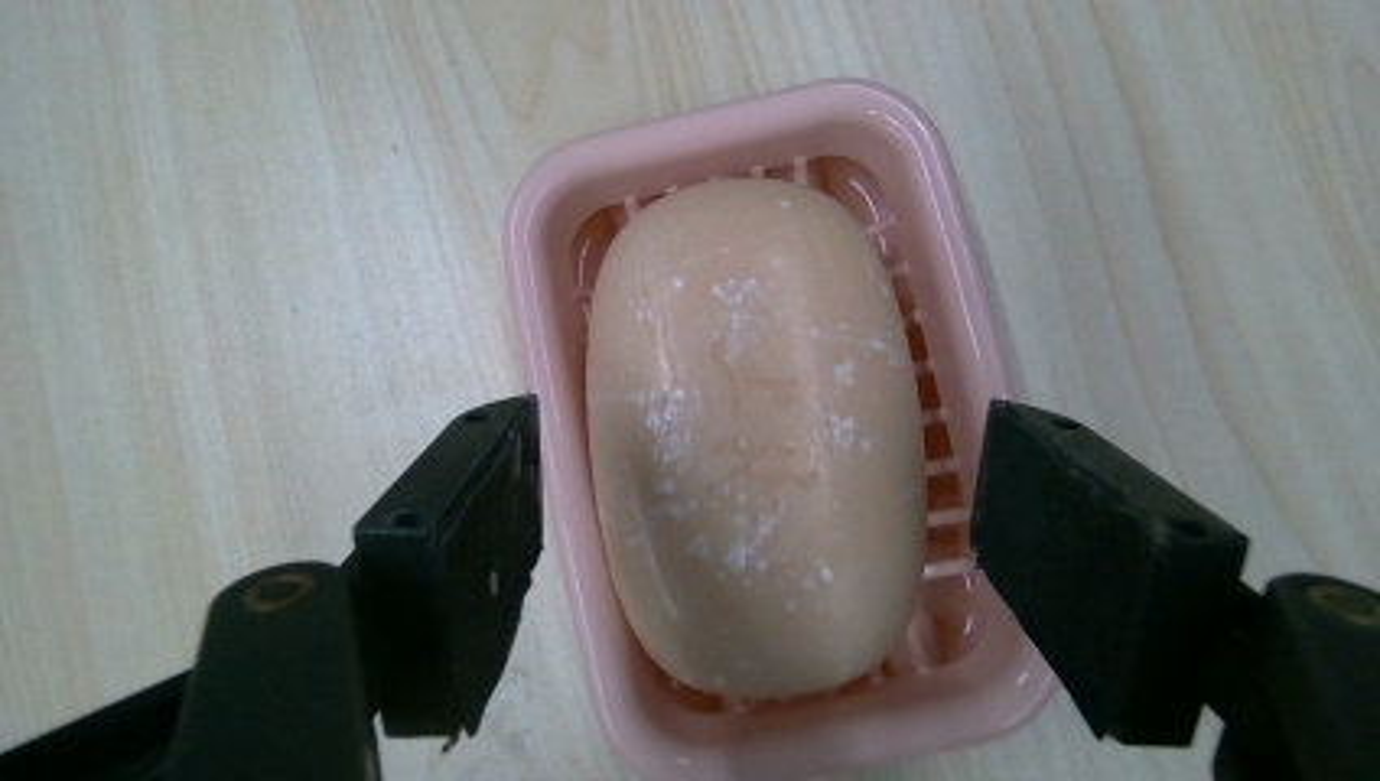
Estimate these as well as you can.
What is the longest dimension of the soap bar located at (x=753, y=398) (mm)? Say it as you would aloud.
eighty-nine millimetres
Would you say the soap bar located at (x=753, y=398) is wider than 90 millimetres? Yes or no?
no
Looking at this photo, what's the depth of the pink rounded-rectangle plastic soap dish located at (x=834, y=138) (mm)? Say it as you would aloud.
one hundred thirty-three millimetres
I want to know how far the soap bar located at (x=753, y=398) is from the pink rounded-rectangle plastic soap dish located at (x=834, y=138). Answer in mm. Say it as you would aloud.
fifty-four millimetres
I want to know how far the soap bar located at (x=753, y=398) is from the camera. Answer in mm. Say it as you would aloud.
one hundred sixteen millimetres
